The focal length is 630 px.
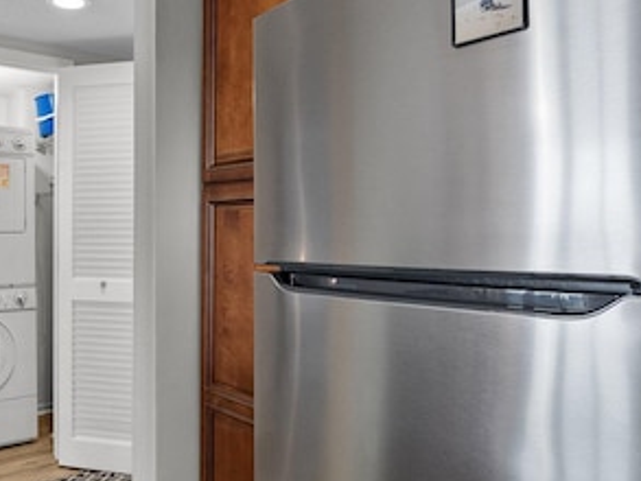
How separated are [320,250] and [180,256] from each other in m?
0.86

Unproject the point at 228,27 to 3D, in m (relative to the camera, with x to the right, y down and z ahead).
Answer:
(-0.30, -0.67, 1.98)

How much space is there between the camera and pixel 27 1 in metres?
2.67

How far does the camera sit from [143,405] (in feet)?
6.56

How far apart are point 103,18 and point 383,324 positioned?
255 cm

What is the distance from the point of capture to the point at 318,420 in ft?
4.15

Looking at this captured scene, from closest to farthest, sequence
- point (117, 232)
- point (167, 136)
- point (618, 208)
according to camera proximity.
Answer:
1. point (618, 208)
2. point (167, 136)
3. point (117, 232)

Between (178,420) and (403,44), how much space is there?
4.60 feet

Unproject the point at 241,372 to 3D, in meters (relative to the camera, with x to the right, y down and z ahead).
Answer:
(-0.25, 0.40, 1.90)

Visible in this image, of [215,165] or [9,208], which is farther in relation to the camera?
[9,208]

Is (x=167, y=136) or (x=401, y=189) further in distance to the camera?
(x=167, y=136)

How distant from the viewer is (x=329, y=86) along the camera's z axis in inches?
49.2

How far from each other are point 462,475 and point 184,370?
1.19 m

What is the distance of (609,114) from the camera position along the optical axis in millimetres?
913

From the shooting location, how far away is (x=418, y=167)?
1097mm

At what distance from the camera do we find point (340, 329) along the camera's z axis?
4.00 feet

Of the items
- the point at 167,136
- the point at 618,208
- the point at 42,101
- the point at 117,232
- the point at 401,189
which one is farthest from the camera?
the point at 42,101

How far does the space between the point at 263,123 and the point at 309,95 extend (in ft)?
0.54

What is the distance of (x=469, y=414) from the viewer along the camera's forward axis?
1.03 metres

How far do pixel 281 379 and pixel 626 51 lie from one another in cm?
84

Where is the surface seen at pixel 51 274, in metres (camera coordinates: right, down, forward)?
(-2.02, 0.25, 4.42)

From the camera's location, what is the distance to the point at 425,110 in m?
1.09

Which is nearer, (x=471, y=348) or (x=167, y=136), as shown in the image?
(x=471, y=348)
